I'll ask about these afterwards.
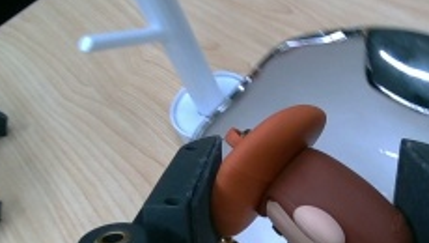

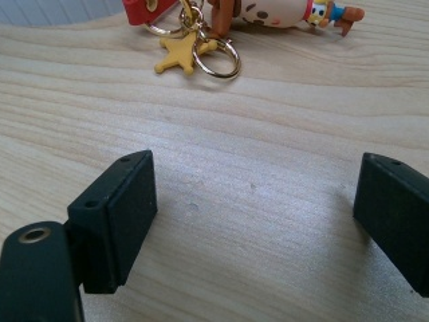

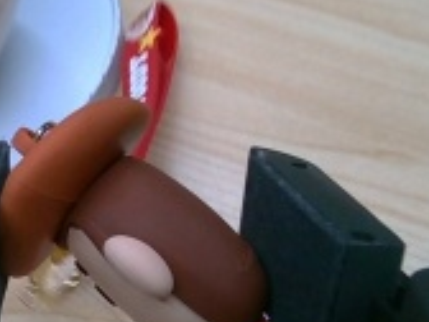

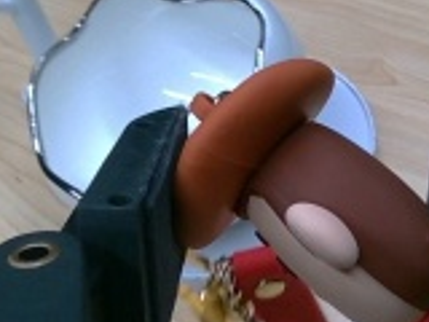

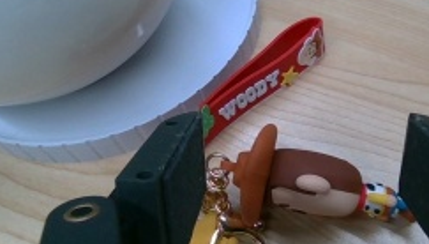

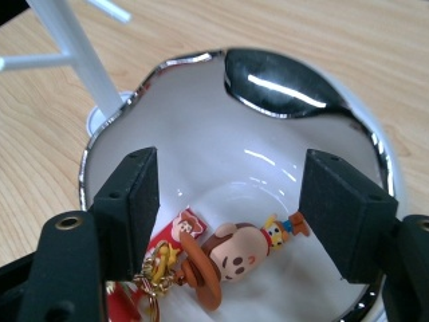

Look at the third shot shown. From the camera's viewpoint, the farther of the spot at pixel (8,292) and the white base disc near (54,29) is the white base disc near (54,29).
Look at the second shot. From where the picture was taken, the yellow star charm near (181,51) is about 0.13 m away.
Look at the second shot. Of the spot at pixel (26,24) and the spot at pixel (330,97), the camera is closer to the spot at pixel (330,97).
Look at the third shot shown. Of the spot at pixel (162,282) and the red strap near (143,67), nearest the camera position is the spot at pixel (162,282).
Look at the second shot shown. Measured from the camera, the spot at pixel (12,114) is 0.13 m away.
